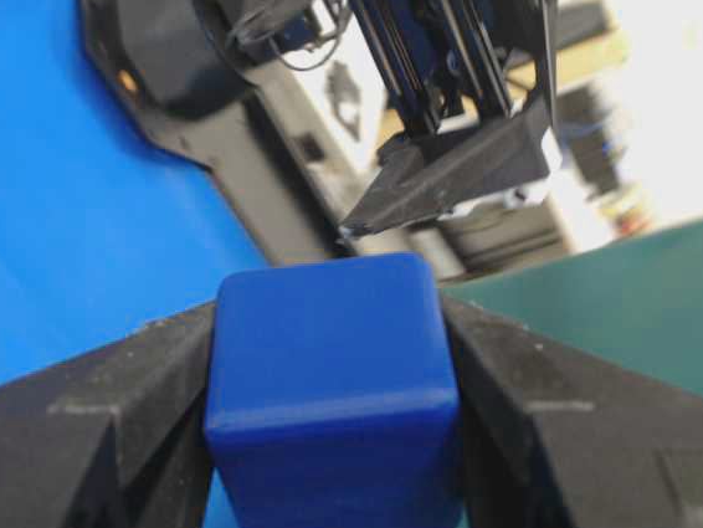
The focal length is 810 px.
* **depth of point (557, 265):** 79.4 centimeters.
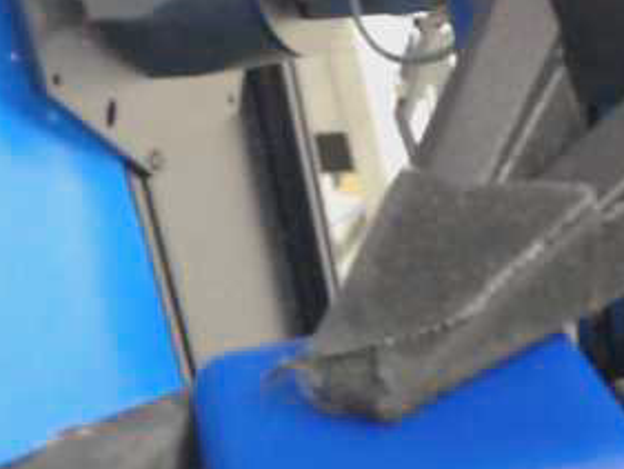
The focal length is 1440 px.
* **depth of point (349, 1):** 55.9 centimeters.
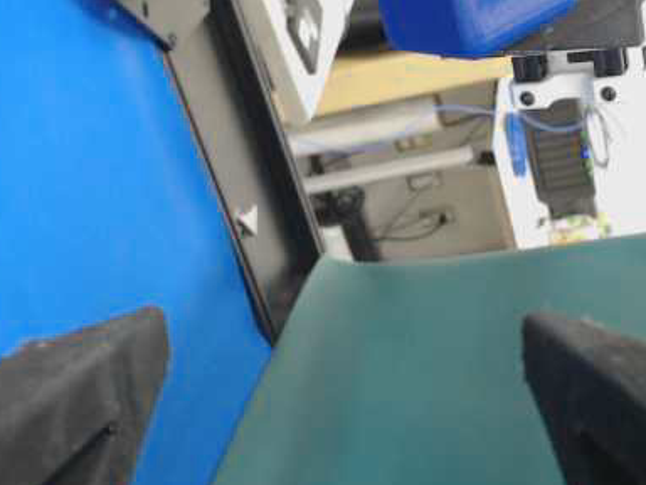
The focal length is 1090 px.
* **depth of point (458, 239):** 250.2 centimeters.
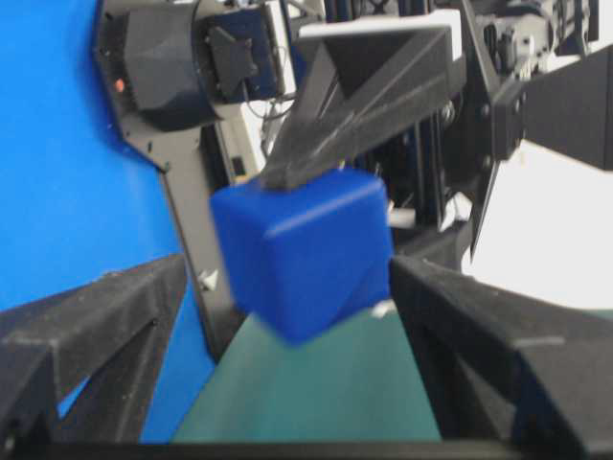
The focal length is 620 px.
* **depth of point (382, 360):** 72.9 centimeters.
